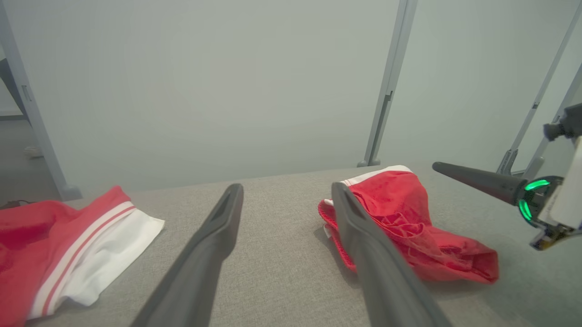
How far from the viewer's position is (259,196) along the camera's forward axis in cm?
36.1

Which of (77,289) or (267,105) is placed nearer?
(77,289)

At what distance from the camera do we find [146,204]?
33.2cm

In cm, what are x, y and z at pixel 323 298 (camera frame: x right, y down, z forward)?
(3.1, 11.6, 20.6)

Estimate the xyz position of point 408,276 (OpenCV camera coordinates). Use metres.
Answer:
(0.033, 0.029, 0.061)

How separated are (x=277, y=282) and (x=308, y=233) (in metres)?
0.08

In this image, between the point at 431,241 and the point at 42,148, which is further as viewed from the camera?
the point at 42,148

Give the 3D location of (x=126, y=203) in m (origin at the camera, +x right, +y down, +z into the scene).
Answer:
(-0.209, 0.038, 0.280)

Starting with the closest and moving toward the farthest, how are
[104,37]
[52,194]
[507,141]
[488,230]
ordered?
1. [488,230]
2. [104,37]
3. [52,194]
4. [507,141]

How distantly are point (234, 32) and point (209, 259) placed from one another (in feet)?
2.04

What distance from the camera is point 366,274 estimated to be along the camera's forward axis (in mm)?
69

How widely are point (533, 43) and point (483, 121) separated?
1.204 feet

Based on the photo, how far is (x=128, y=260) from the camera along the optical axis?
22.7cm

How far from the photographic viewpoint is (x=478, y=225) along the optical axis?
12.64 inches

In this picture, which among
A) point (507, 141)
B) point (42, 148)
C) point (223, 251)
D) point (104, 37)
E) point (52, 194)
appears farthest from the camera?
point (507, 141)

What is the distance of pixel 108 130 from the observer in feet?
1.82

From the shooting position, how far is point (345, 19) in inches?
24.25

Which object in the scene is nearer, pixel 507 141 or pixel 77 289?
pixel 77 289

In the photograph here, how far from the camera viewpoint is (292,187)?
0.40 metres

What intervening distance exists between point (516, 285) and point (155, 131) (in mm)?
747

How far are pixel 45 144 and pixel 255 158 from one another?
532mm

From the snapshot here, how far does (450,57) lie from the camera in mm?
781

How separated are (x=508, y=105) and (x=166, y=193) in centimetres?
141.4
